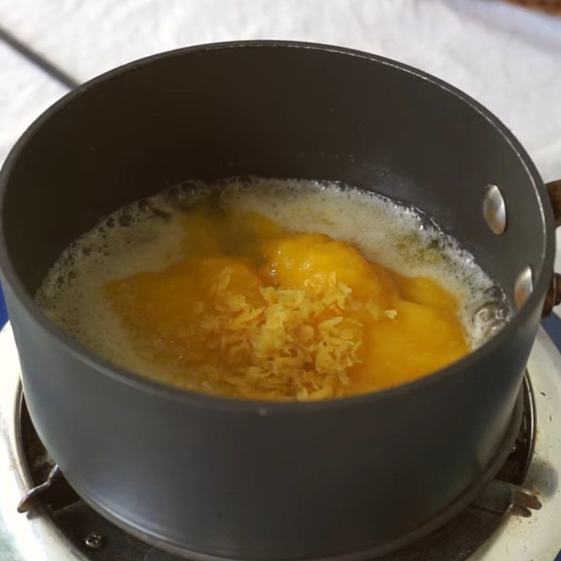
Q: If I'm looking through this camera, how far away is the silver rivet at column 494, row 210? Reply in plain English.
A: About 0.391 m from the camera.
Q: Is it the case that pixel column 338, row 129 lies farther from the camera than pixel column 393, row 372? (Y/N)
A: Y.
Q: Is pixel column 313, row 309 in excess of 0.6 m from the lens? (Y/N)
A: N.
Q: Determine whether pixel column 432, row 350 is positioned at a distance of less than 0.28 m from the camera. (Y/N)
A: N.
Q: What distance separates pixel column 393, row 372 from the silver rivet at column 494, row 210? Reply in plain English.
A: Approximately 0.062 m.
Q: Q: distance between pixel column 313, row 309 and pixel column 338, row 129? Reply in plain English.
A: approx 0.074 m
